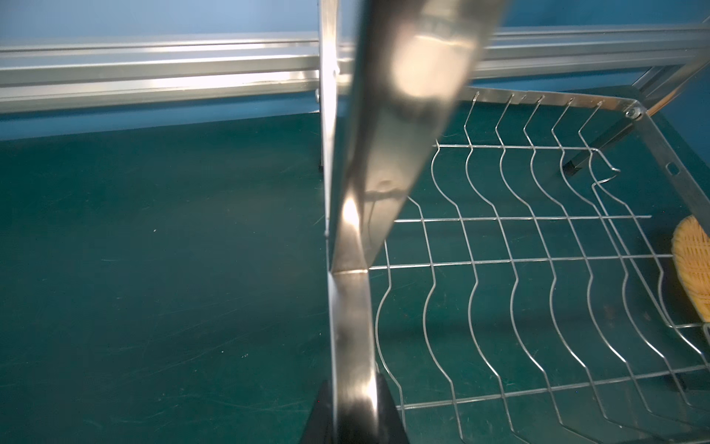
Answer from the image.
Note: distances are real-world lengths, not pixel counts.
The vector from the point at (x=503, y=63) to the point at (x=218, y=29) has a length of twenty-eight centimetres.
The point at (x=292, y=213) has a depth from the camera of twenty-four centimetres.
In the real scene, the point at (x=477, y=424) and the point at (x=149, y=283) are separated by twenty-nine centimetres, point to point.
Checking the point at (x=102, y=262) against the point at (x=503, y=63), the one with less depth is the point at (x=102, y=262).
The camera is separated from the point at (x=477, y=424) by nineteen centimetres.
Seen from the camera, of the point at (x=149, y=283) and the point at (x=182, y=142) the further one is the point at (x=182, y=142).
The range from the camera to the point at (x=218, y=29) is twenty-one centimetres.
